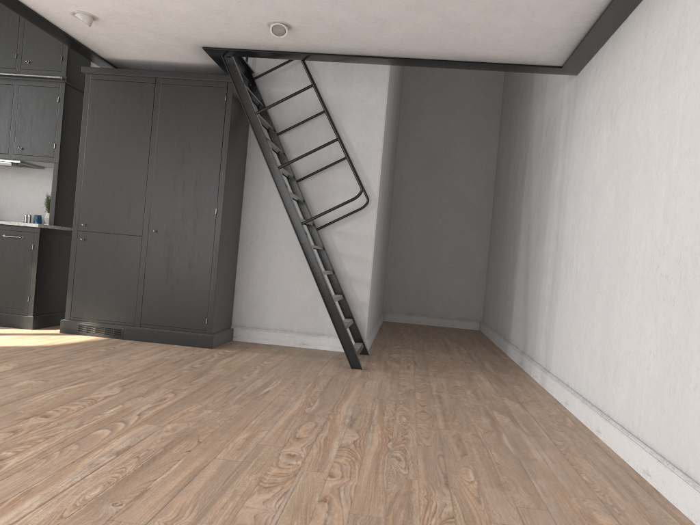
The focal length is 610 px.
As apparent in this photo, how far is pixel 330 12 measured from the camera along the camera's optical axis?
3.95 meters

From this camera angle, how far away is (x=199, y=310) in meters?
5.28

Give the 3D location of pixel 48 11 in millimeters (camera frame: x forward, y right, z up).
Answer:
(4377, -2179, 1847)

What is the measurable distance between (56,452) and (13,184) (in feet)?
15.1

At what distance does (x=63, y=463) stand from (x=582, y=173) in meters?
3.66

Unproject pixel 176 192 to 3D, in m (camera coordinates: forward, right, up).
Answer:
(5.30, -1.52, 0.66)

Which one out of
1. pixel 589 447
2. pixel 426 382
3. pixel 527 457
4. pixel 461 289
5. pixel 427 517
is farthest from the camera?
pixel 461 289

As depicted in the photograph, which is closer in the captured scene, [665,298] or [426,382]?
[665,298]

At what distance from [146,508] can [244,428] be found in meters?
0.99

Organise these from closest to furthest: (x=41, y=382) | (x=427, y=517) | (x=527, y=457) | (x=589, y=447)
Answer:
(x=427, y=517) < (x=527, y=457) < (x=589, y=447) < (x=41, y=382)

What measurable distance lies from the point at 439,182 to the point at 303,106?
3866mm

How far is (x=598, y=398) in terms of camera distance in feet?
11.6

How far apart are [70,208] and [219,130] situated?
1798mm

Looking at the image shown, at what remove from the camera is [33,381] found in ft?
11.5

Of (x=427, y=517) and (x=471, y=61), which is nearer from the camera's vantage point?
(x=427, y=517)

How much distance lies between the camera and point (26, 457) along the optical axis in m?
2.32

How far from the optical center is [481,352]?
260 inches

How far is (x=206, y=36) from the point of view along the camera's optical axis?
4.60m

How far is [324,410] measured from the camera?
11.3ft

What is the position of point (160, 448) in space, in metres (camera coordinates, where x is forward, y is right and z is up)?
(2.56, -0.80, -0.76)

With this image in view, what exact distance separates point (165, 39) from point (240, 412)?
3.08m

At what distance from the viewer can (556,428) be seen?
3.50 meters

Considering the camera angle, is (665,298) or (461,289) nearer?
(665,298)
